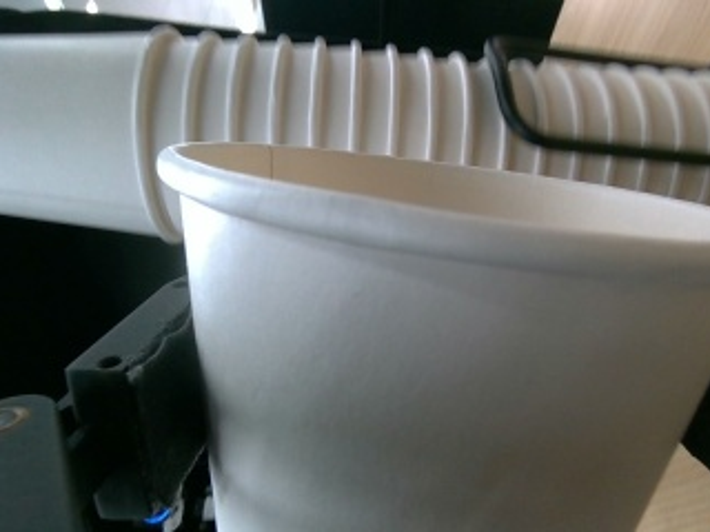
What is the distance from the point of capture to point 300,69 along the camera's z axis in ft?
0.59

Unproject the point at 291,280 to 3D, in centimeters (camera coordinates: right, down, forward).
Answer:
(-0.7, 0.2, 5.2)

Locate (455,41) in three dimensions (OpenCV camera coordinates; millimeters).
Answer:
(301, -667, 1402)

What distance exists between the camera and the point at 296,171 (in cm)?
12.4

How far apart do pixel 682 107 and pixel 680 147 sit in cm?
1.8

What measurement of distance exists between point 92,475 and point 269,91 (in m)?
0.14

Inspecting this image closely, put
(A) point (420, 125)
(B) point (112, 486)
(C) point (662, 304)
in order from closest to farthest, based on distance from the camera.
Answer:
(C) point (662, 304) < (B) point (112, 486) < (A) point (420, 125)

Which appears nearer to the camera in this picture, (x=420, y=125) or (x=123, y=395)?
(x=123, y=395)

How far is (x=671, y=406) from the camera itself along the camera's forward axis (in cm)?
5.6

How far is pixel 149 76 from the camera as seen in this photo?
0.568 ft

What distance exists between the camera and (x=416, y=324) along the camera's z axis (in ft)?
0.16

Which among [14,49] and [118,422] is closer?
[118,422]

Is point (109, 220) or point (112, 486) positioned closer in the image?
point (112, 486)

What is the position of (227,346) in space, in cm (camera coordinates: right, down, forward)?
(-1.6, 1.0, 6.3)

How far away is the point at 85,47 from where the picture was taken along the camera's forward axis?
0.18m

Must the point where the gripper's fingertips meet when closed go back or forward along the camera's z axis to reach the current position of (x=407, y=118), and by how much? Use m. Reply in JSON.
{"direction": "forward", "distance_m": 0.063}

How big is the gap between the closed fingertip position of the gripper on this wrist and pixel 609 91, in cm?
13.0

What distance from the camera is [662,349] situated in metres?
0.05

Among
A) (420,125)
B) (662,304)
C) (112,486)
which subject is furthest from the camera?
(420,125)

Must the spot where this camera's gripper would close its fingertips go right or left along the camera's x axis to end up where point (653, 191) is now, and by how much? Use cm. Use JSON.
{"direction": "right", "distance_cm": 9.8}

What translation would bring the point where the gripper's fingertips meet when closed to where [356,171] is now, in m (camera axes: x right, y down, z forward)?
(-0.017, -0.033, 0.023)

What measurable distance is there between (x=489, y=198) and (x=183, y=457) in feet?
0.32

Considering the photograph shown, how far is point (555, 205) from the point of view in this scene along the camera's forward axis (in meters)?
0.12

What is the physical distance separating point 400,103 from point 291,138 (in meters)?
0.04

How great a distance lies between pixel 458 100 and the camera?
175mm

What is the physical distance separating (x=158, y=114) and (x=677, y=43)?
0.28 metres
